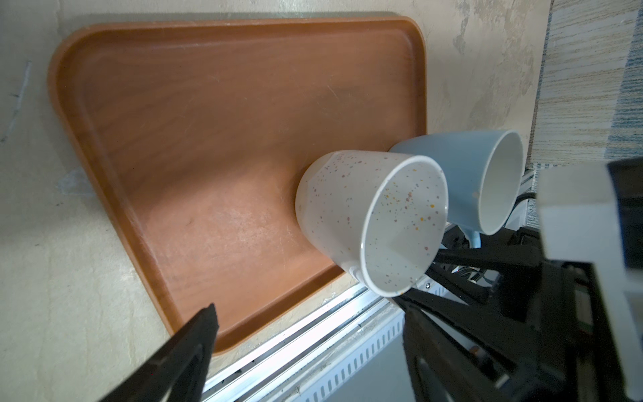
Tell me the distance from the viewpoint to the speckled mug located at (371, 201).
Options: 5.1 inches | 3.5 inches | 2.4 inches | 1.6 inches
5.1 inches
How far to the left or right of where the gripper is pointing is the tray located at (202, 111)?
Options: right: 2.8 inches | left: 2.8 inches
left: 2.8 inches
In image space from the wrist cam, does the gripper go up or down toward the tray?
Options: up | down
up
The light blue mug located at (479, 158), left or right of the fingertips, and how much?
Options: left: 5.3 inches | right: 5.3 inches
right: 5.3 inches
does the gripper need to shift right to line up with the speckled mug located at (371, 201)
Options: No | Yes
Yes
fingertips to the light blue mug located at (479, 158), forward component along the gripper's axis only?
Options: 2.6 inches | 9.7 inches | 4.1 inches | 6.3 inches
4.1 inches
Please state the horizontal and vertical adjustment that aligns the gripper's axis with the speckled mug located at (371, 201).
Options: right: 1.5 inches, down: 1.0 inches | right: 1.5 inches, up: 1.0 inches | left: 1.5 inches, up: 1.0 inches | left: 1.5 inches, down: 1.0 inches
right: 1.5 inches, up: 1.0 inches
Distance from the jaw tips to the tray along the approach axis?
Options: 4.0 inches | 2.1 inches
4.0 inches
